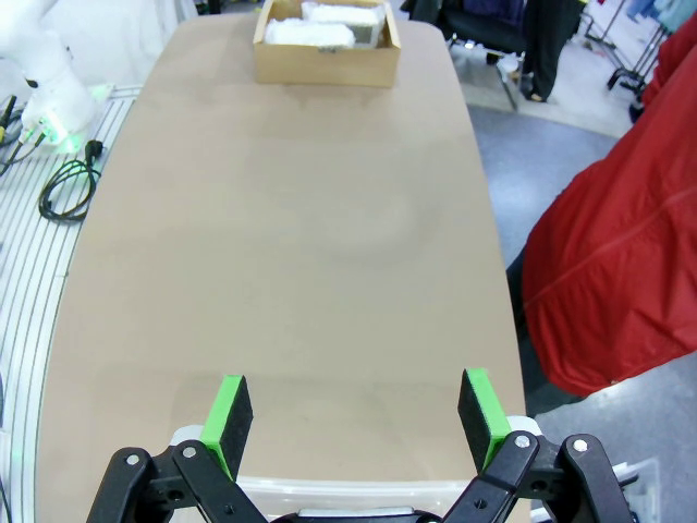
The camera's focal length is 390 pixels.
Input: Which is nearer to the camera, would you say: the box located at (x=328, y=59) or point (x=202, y=21)?
Output: Looks like the box located at (x=328, y=59).
Input: What's the distance from my viewpoint to point (x=78, y=376)?
Output: Estimated at 39.3 centimeters.
Input: Give the depth of point (x=113, y=157) relative to the camera.
Output: 54.2 centimeters, roughly.
Input: How far does point (x=278, y=24) lie from the point of view of this shot?
Output: 58.8 centimeters from the camera.
Input: Is point (x=440, y=123) more distant from the camera than 30 centimeters?
Output: Yes
